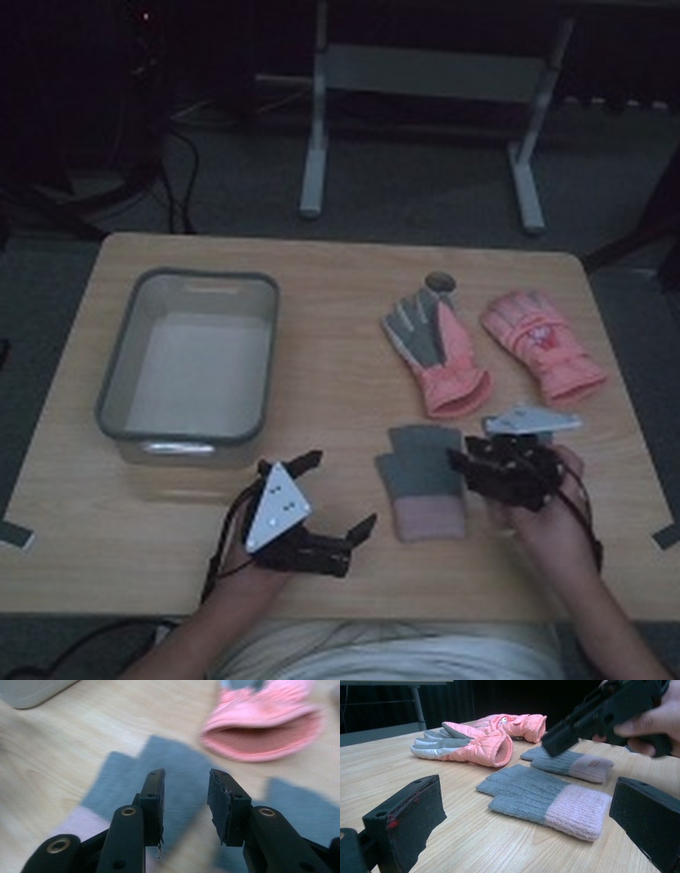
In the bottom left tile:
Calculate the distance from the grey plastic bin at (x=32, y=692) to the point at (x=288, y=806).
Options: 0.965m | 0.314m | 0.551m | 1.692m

0.314m

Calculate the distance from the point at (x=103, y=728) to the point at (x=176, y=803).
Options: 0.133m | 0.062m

0.133m

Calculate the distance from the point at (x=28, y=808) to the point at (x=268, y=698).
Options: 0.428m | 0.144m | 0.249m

0.249m

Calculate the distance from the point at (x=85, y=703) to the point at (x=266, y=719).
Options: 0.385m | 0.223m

0.223m

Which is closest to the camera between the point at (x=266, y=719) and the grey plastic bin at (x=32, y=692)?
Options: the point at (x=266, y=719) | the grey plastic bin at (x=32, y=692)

the point at (x=266, y=719)

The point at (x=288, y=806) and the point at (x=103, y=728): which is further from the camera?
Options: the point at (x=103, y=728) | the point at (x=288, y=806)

the point at (x=103, y=728)

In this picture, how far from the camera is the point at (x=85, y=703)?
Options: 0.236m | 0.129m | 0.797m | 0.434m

0.236m

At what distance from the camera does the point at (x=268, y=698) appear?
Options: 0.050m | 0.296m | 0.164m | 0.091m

0.164m

